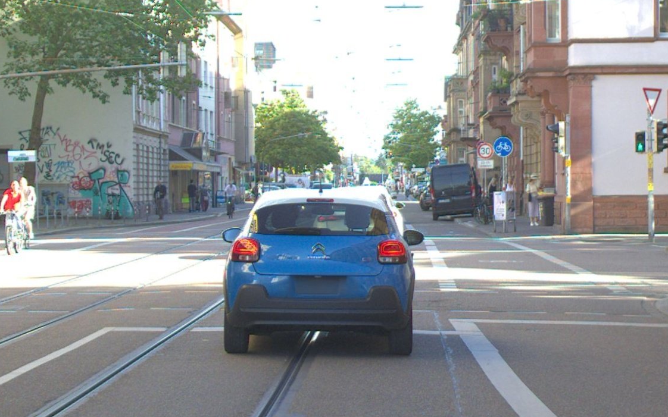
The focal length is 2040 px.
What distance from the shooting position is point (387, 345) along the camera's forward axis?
18995 millimetres

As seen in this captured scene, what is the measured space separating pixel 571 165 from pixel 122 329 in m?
52.3

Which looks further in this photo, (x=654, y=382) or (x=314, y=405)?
(x=654, y=382)

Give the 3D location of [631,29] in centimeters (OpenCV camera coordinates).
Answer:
(870, -519, 5950)

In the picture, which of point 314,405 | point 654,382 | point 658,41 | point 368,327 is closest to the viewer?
point 314,405

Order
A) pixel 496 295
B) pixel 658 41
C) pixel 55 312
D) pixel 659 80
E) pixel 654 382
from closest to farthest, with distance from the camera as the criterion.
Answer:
pixel 654 382
pixel 55 312
pixel 496 295
pixel 659 80
pixel 658 41

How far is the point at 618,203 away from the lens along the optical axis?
195 feet

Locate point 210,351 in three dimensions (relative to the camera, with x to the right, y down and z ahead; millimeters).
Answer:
(-1110, 1275, 18355)

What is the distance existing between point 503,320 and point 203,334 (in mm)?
4257

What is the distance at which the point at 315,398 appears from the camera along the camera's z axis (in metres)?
14.4

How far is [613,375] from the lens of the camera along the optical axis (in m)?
16.5

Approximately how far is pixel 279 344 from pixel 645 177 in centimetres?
4179

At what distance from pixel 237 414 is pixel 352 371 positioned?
3.18 meters

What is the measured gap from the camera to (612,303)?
2603cm

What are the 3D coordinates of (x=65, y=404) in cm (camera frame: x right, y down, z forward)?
(-187, 136, 1422)

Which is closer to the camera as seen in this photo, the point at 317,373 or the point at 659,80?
the point at 317,373

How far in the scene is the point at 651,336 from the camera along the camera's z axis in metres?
21.0

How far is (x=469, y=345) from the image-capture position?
19185 mm

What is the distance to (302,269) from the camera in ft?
57.1

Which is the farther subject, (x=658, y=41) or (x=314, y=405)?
(x=658, y=41)

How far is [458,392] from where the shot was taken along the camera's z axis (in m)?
14.9

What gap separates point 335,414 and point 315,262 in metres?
4.09

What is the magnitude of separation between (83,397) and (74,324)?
7.73 meters
